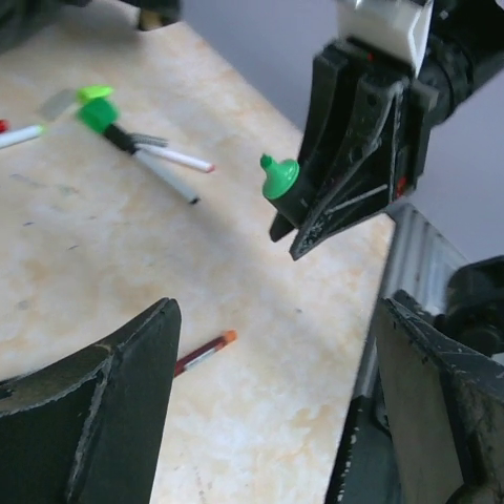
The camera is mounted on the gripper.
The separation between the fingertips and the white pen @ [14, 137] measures 0.301 m.
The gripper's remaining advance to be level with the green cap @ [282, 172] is 0.117 m.
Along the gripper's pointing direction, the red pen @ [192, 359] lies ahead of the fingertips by 0.077 m.
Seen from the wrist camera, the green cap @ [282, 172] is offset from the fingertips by 0.004 m to the right.
